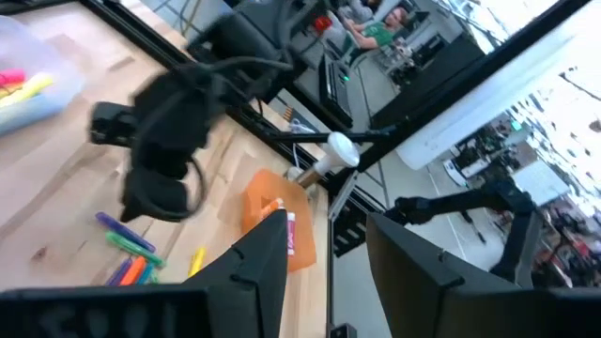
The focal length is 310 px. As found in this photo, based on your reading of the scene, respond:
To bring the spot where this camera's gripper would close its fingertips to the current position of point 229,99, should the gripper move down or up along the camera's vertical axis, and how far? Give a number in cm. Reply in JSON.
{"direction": "up", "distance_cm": 9.1}

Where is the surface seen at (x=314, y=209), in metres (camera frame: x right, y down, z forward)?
(0.028, 0.095, 0.770)

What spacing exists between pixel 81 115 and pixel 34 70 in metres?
0.09

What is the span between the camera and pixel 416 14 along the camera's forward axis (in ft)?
13.30

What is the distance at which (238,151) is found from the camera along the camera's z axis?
704 mm

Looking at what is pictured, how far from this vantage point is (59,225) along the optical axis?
1.210 feet

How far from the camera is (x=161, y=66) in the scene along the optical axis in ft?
2.29

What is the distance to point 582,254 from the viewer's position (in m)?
3.67

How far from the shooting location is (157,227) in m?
0.46

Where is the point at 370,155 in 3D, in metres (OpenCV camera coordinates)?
(0.179, -0.045, 0.812)

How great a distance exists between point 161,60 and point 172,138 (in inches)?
20.85

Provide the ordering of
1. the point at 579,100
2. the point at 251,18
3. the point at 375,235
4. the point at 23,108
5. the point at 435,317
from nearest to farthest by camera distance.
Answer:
the point at 435,317, the point at 375,235, the point at 251,18, the point at 23,108, the point at 579,100

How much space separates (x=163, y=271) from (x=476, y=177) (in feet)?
16.08

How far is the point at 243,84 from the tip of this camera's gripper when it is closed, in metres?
0.24

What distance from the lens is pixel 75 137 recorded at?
451mm

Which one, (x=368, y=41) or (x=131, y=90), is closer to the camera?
(x=131, y=90)

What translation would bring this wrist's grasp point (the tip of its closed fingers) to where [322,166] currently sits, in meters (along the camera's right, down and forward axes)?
(0.039, -0.033, 0.663)

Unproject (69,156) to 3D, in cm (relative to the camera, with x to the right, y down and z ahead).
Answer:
(-33.2, -2.2, 42.7)

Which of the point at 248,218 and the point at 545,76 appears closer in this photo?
the point at 248,218

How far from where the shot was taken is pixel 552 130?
389.7 centimetres

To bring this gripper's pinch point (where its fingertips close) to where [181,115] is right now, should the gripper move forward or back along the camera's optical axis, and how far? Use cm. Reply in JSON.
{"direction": "forward", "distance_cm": 15.3}

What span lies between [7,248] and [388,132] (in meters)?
0.71

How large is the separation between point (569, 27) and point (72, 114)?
13.734 feet

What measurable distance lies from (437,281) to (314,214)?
2.299ft

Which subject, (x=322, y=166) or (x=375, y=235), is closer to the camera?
(x=375, y=235)

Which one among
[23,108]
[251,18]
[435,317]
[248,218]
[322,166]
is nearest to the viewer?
[435,317]

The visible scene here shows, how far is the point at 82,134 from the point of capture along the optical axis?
1.509 feet
